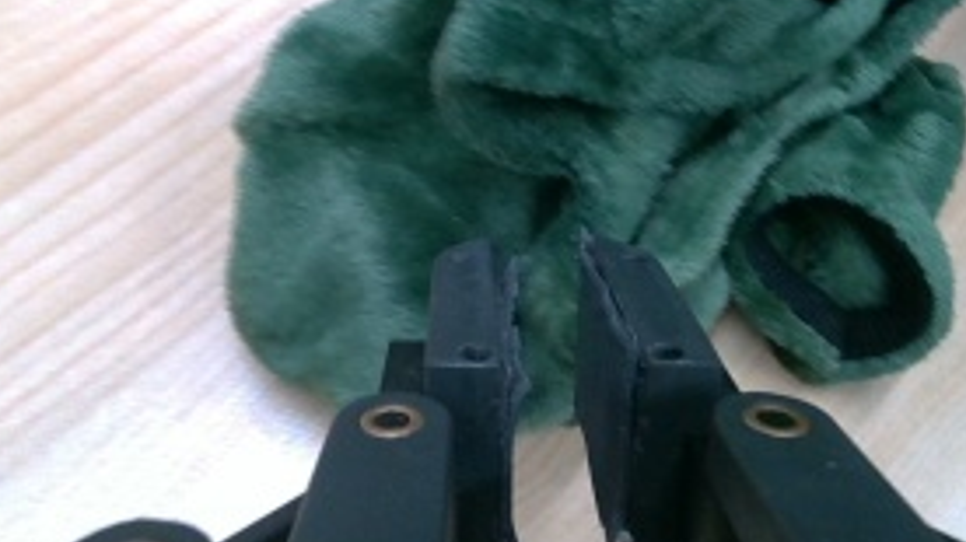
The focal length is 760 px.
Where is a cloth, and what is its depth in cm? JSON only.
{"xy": [631, 68], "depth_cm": 12.6}
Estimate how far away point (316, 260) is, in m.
0.14
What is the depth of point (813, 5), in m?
0.14
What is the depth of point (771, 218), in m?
0.17
